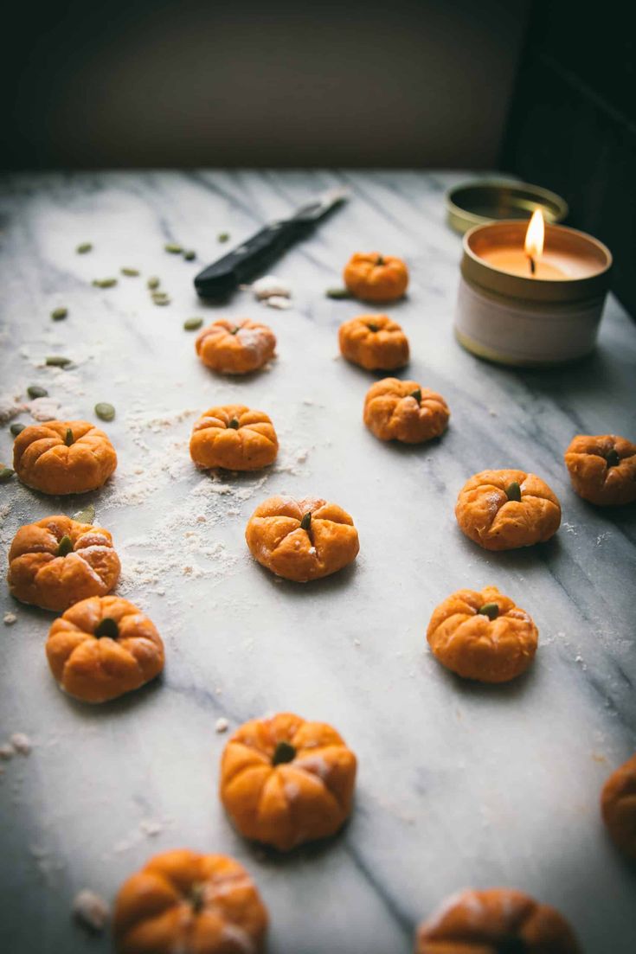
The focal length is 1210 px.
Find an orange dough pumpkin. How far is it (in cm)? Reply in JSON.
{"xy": [286, 780], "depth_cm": 37.4}
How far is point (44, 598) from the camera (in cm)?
42.3
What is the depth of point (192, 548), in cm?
45.0
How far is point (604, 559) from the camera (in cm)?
45.3
